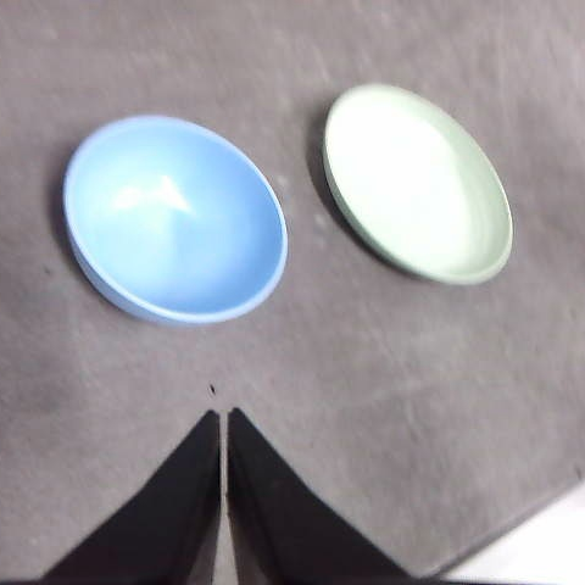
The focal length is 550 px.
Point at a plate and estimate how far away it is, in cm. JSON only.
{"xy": [417, 182], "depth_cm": 52.2}
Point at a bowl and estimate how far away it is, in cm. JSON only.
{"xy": [177, 221], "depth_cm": 38.2}
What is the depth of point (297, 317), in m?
0.401
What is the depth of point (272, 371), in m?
0.373
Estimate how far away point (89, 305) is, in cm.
34.1
